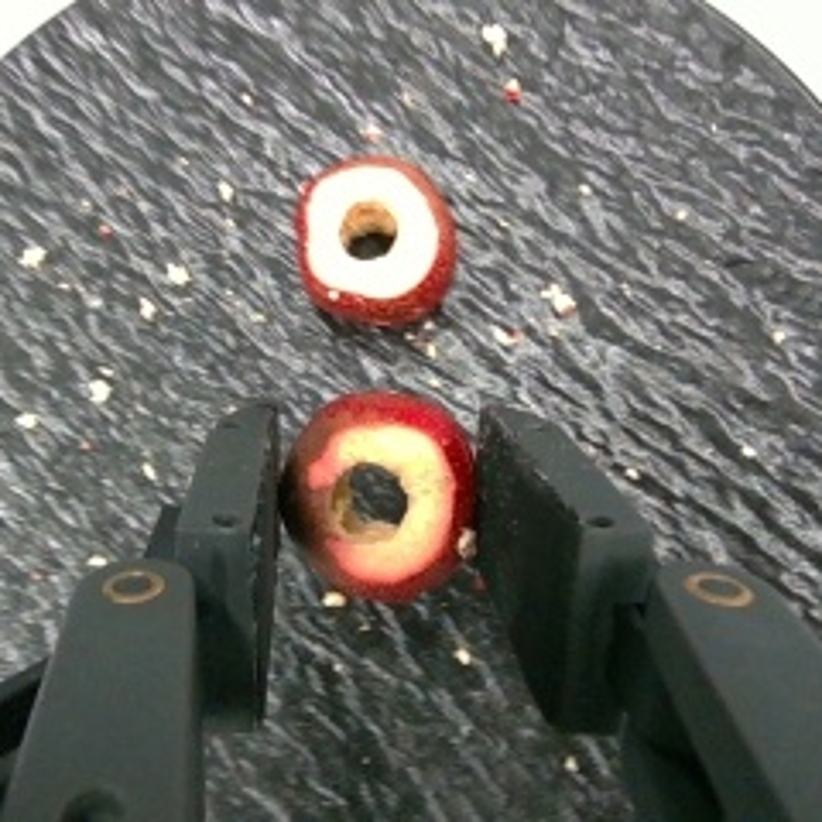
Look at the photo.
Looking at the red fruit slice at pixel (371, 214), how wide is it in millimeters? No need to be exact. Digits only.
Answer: 27
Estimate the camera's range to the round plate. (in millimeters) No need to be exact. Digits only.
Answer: 134
